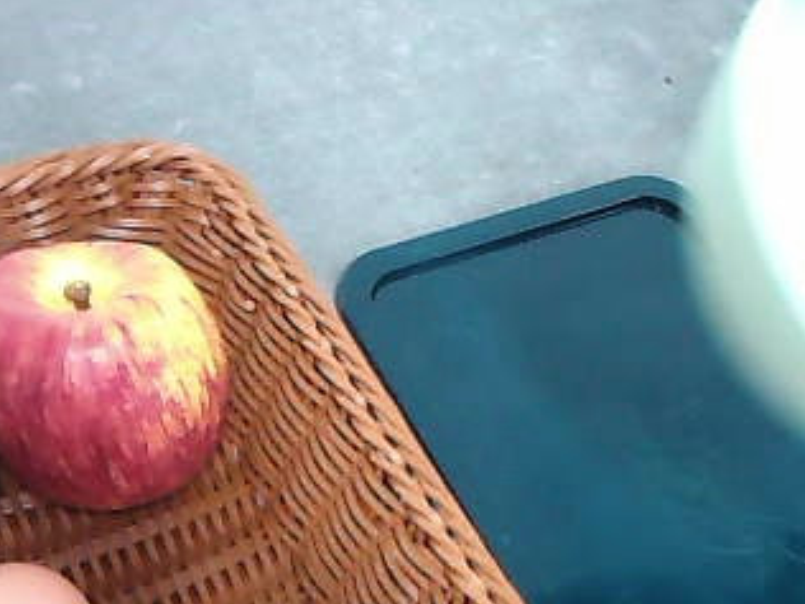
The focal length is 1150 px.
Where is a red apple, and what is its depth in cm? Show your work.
Location: (87, 342)
Edges: (91, 243), (91, 508)
Apparent size = 508 − 243 = 265 px
True size ≈ 7.5 cm
Depth = focal length × true size ÷ apparent size = 1150 × 7.5 ÷ 265 = 32.5 cm
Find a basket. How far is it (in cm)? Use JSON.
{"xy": [319, 556], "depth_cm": 34.9}
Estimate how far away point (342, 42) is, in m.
0.522
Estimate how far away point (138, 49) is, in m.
0.493
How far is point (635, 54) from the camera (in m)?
0.556
